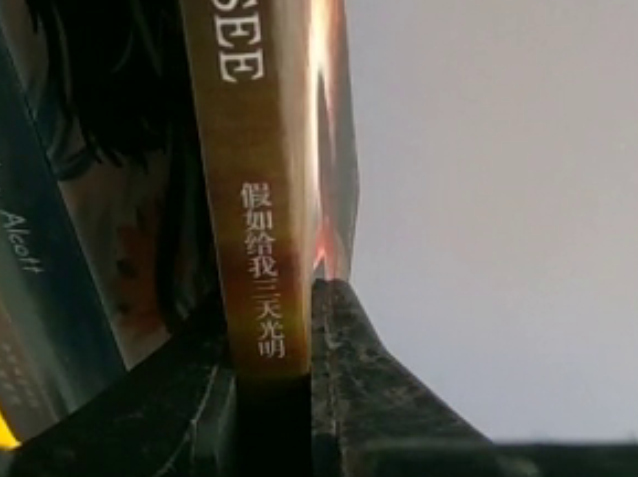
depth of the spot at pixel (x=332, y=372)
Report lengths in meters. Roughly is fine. Roughly 0.10 m.
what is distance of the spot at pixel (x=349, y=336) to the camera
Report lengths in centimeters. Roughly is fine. Close to 11 cm.
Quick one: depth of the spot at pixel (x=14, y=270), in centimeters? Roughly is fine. It's roughly 14 cm from the lens.
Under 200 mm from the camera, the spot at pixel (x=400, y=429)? yep
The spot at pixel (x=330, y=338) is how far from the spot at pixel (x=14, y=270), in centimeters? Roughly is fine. Close to 6 cm.
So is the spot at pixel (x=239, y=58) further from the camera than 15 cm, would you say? nope
